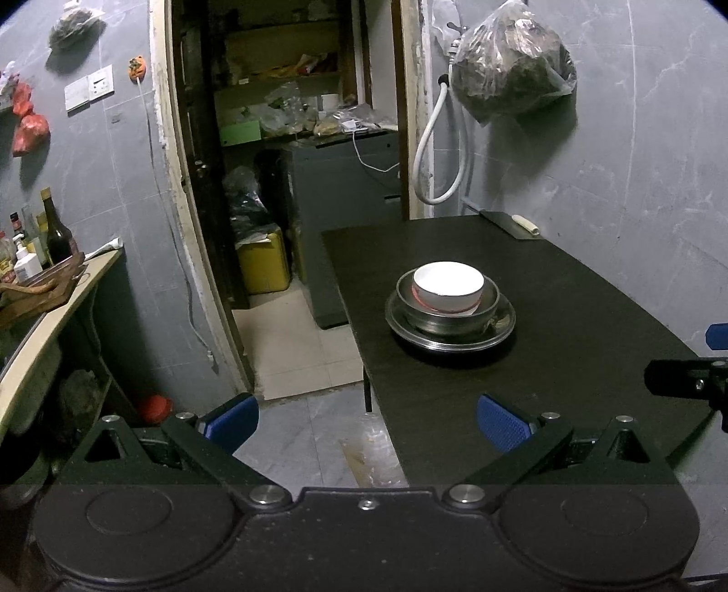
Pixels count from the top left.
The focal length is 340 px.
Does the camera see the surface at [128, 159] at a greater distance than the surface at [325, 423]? No.
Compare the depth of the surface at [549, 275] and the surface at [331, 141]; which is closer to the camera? The surface at [549, 275] is nearer.
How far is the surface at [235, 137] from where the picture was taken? The camera is 66.9 in from the surface at [235, 137].
